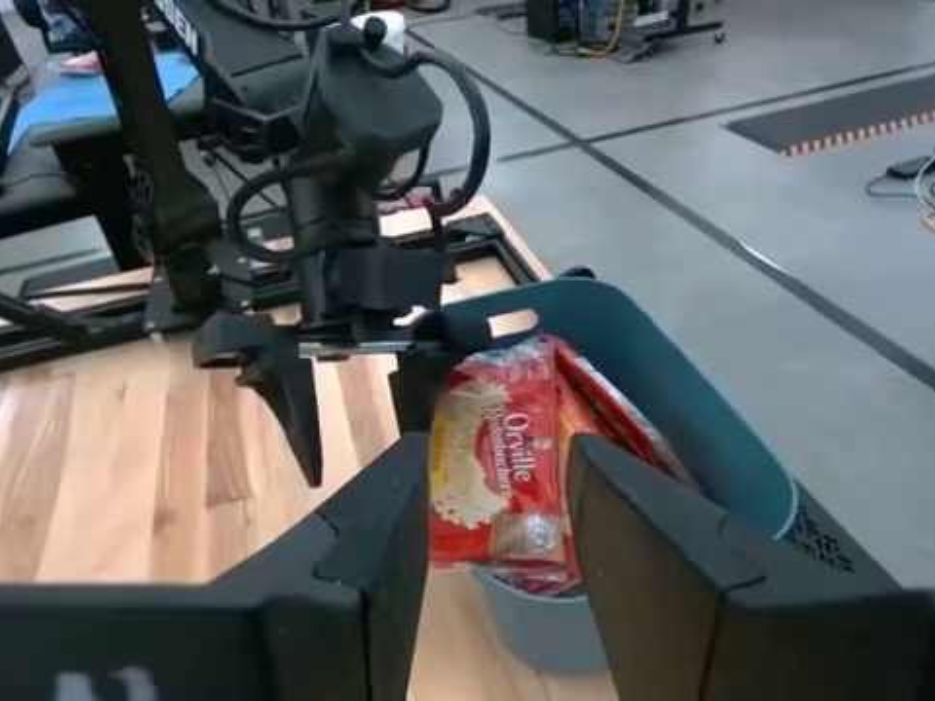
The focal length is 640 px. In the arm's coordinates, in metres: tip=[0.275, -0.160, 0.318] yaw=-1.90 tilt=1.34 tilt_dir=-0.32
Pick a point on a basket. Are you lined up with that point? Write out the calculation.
Basket: at (708, 421)
Going straight down, the gripper lands: below the image
Offset right in the image: about 0.159 m
Offset up in the image: about 0.253 m
Image right, in the arm's axes = (cos(yaw), sin(yaw)) = (cos(-1.90), sin(-1.90)) = (-0.323, -0.946)
Image up, in the arm's axes = (-sin(yaw), cos(yaw)) = (0.946, -0.323)
Move = offset right * image right + offset up * image up = 0.159 * (-0.323, -0.946) + 0.253 * (0.946, -0.323) = (0.188, -0.232) m
New position = tip + move = (0.275, -0.160) + (0.188, -0.232) = (0.463, -0.392) m
Distance to move = sqrt(0.188^2 + (-0.232)^2) = 0.299 m
Lined up (within 0.02 m)? 0.299 >= 0.02, so no
